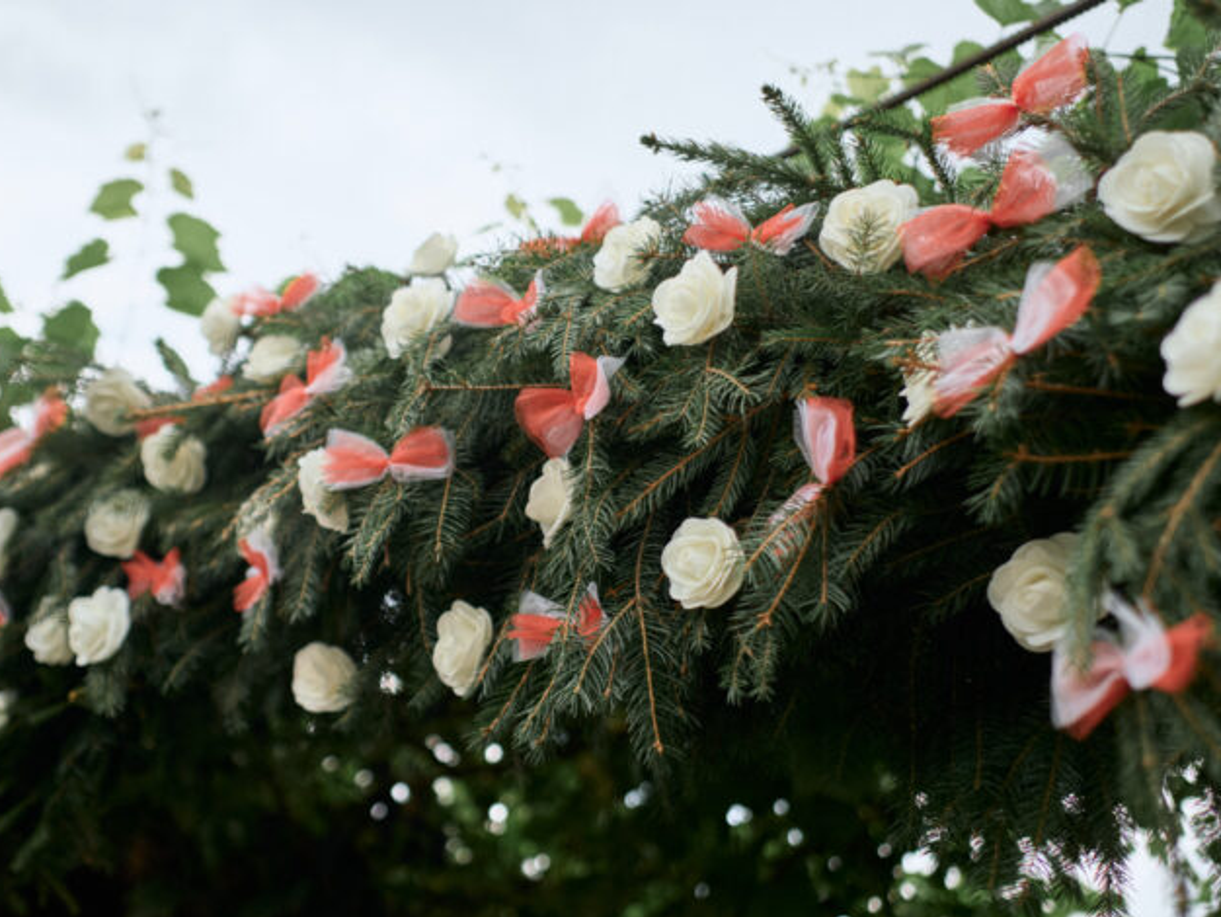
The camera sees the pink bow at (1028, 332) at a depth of 79.7cm.
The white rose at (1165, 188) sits 81.2cm from the camera.
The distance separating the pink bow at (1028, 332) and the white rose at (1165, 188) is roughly 11.1cm.
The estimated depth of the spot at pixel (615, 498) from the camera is 98.5cm.
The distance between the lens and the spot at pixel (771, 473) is 96.2cm.
